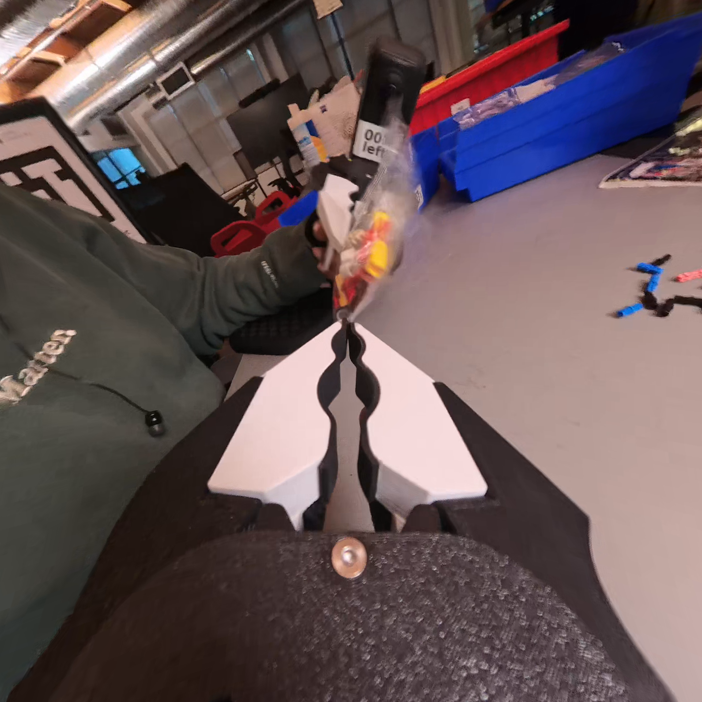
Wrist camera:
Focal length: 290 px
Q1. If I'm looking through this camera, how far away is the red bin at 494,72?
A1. Approx. 62.9 cm

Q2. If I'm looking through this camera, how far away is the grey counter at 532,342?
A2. Approx. 22.9 cm

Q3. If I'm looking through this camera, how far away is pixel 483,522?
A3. Approx. 5.8 cm

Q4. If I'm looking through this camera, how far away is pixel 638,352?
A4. Approx. 18.8 cm

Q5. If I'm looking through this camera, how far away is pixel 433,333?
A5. Approx. 28.3 cm

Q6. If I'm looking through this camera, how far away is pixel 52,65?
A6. Approx. 413.9 cm

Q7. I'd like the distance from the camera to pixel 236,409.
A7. Approx. 8.4 cm

